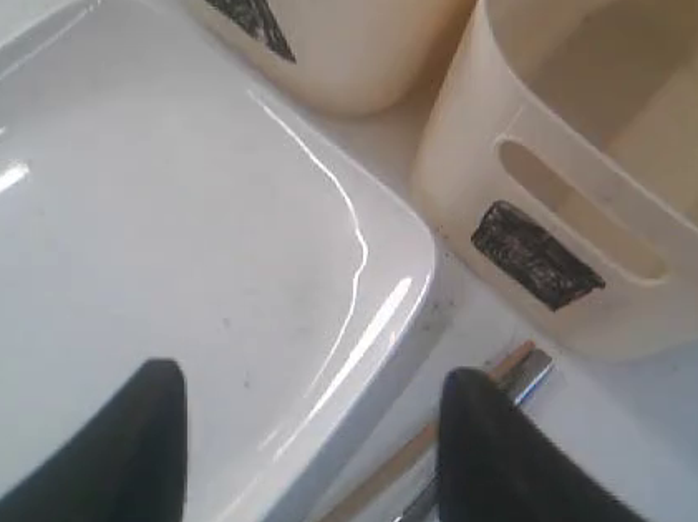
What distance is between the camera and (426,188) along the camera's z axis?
38.3cm

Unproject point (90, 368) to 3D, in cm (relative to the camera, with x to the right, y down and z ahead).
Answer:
(-10.9, 4.5, 34.4)

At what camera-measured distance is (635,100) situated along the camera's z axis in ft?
1.500

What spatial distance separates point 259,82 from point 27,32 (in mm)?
116

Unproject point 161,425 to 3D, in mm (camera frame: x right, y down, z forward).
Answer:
(-23, 21, 103)

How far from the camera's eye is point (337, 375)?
1.168 feet

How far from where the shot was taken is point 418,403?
1.199 feet

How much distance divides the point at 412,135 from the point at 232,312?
0.133m

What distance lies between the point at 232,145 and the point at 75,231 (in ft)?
0.278

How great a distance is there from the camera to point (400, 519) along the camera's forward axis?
0.341 metres

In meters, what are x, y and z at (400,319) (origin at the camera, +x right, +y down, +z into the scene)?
(0.023, 0.026, 0.363)

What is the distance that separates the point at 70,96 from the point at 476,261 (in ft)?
0.691

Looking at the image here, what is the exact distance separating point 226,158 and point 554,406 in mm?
192

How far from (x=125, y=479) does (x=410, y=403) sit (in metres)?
0.284

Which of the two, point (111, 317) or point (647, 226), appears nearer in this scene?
point (647, 226)

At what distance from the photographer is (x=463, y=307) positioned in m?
0.390

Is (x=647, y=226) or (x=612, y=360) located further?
(x=612, y=360)

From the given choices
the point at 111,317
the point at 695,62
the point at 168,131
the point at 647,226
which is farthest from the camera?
the point at 695,62

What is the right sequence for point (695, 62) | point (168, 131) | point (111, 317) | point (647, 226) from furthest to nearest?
point (695, 62)
point (168, 131)
point (111, 317)
point (647, 226)

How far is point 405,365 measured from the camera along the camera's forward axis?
1.215ft

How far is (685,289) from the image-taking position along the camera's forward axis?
294 millimetres

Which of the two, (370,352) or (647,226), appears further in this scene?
(370,352)

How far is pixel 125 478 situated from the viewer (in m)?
0.089
